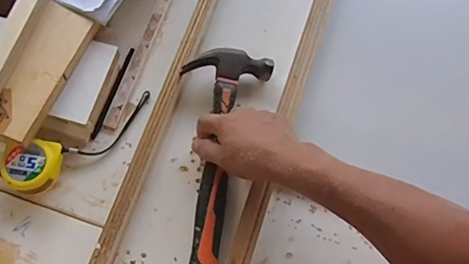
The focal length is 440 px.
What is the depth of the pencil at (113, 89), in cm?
56.6
